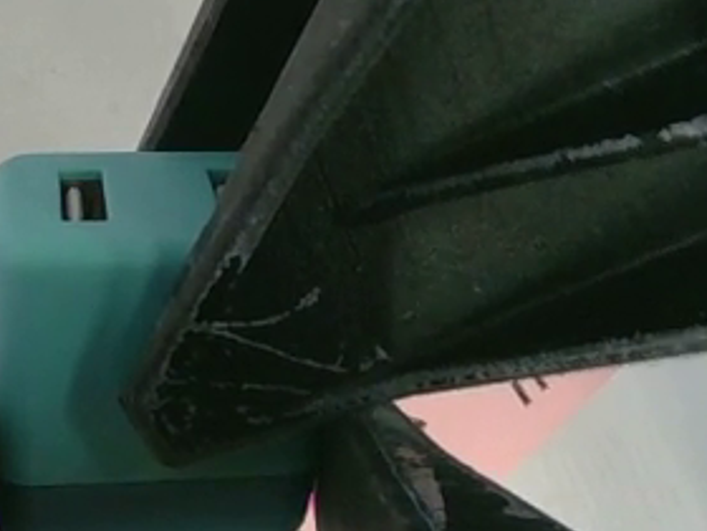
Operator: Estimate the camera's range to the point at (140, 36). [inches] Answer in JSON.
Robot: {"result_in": 11}
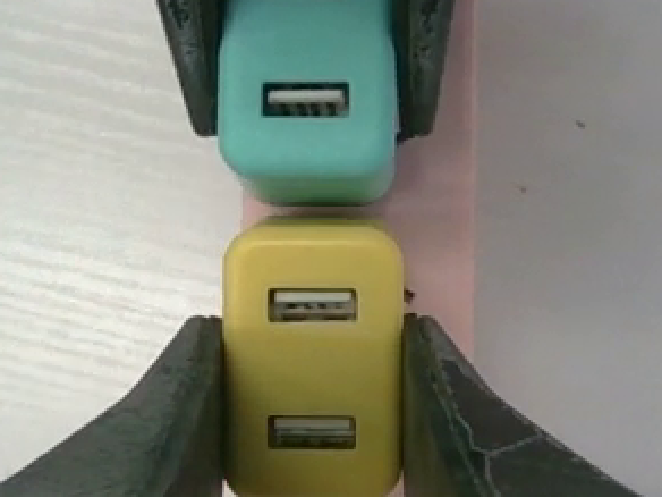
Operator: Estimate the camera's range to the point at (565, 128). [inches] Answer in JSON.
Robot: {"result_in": 9}
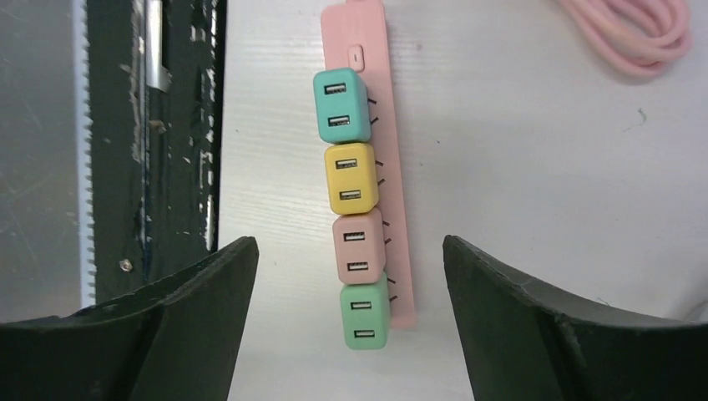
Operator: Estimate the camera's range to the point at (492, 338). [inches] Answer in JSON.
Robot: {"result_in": 4}
